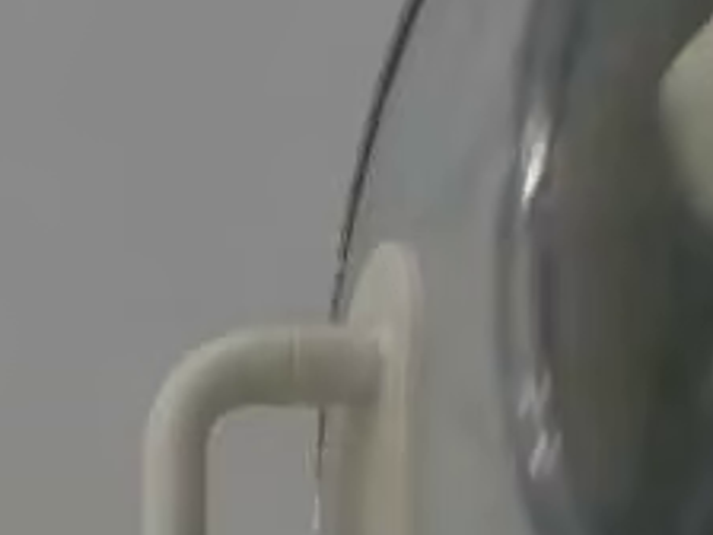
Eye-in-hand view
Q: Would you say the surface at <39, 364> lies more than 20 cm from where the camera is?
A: Yes
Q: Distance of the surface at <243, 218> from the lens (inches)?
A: Roughly 21.7 in.
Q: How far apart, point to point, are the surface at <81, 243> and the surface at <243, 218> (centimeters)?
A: About 8.5 cm apart.
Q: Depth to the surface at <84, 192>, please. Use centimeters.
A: Roughly 53.5 cm from the viewpoint.
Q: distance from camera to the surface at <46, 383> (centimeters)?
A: Close to 51.3 cm.
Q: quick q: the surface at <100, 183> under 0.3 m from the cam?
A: No
